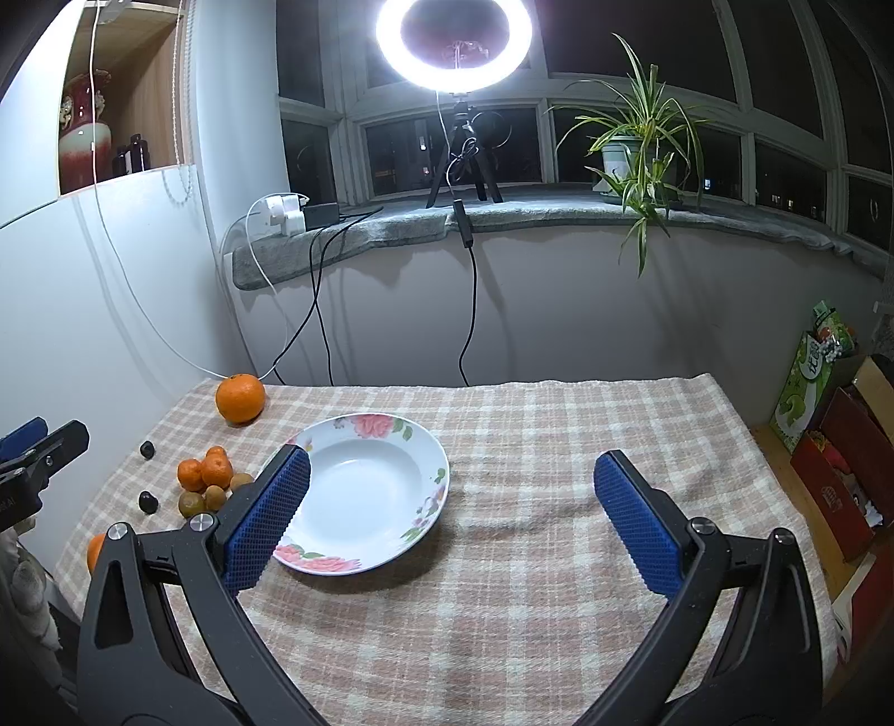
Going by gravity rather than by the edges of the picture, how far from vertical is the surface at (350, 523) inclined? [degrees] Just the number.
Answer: 89
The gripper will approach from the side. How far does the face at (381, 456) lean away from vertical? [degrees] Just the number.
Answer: 61
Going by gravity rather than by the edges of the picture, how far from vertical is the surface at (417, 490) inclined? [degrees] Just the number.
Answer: 55
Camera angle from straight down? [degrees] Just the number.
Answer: 60
